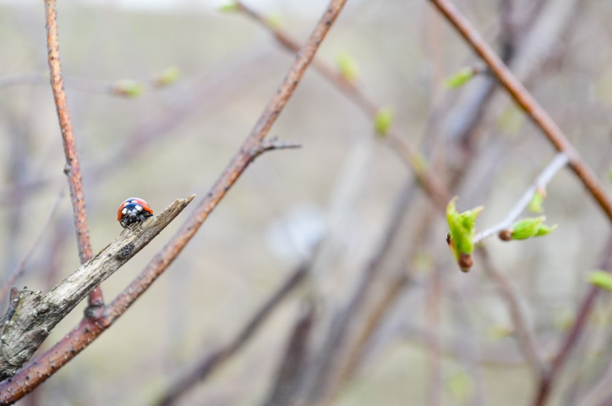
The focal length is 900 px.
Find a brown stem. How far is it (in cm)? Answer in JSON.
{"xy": [516, 315], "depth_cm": 21.6}
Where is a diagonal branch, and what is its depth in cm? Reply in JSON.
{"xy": [525, 198], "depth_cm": 15.3}
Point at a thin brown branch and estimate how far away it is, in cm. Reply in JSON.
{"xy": [233, 345], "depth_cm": 27.3}
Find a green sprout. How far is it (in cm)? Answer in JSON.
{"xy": [461, 233], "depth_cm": 13.2}
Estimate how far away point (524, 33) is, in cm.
26.9
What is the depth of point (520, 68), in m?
0.27
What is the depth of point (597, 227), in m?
0.39
